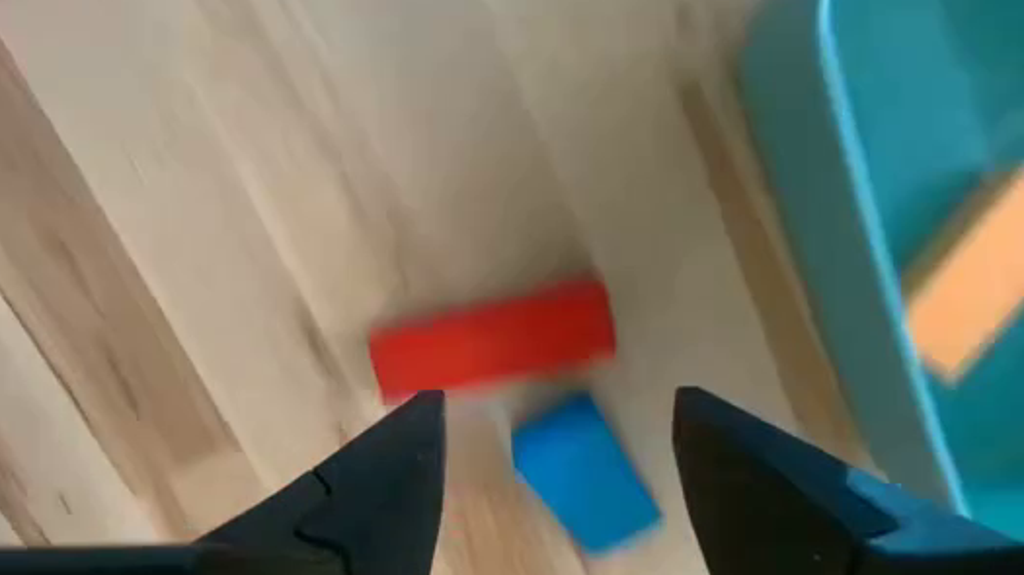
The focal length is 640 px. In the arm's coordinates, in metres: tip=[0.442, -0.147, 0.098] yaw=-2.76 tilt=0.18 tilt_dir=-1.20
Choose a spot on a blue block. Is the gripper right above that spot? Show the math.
Blue block: pixel (584, 464)
Going straight down, the gripper lands at: (539, 317)
Offset right in the image ≈ 0.015 m
Offset up in the image ≈ -0.047 m
Image right, in the arm's axes = (cos(yaw), sin(yaw)) = (cos(-2.76), sin(-2.76)) = (-0.928, -0.372)
Image up, in the arm's axes = (-sin(yaw), cos(yaw)) = (0.372, -0.928)
Move = offset right * image right + offset up * image up = 0.015 * (-0.928, -0.372) + (-0.047) * (0.372, -0.928) = (-0.031, 0.038) m
Goal = tip + move = (0.442, -0.147) + (-0.031, 0.038) = (0.411, -0.109) m
Length of the move = sqrt((-0.031)^2 + 0.038^2) = 0.049 m
Lined up (within 0.02 m)? 0.049 >= 0.02, so no
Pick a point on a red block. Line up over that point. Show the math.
Red block: pixel (494, 340)
Going straight down, the gripper lands at: (539, 317)
Offset right in the image ≈ -0.014 m
Offset up in the image ≈ -0.007 m
Image right, in the arm's axes = (cos(yaw), sin(yaw)) = (cos(-2.76), sin(-2.76)) = (-0.928, -0.372)
Image up, in the arm's axes = (-sin(yaw), cos(yaw)) = (0.372, -0.928)
Move = offset right * image right + offset up * image up = -0.014 * (-0.928, -0.372) + (-0.007) * (0.372, -0.928) = (0.010, 0.012) m
Goal = tip + move = (0.442, -0.147) + (0.010, 0.012) = (0.452, -0.135) m
Length of the move = sqrt(0.010^2 + 0.012^2) = 0.016 m
Already lined up (within 0.02 m)? 0.016 < 0.02, so yes
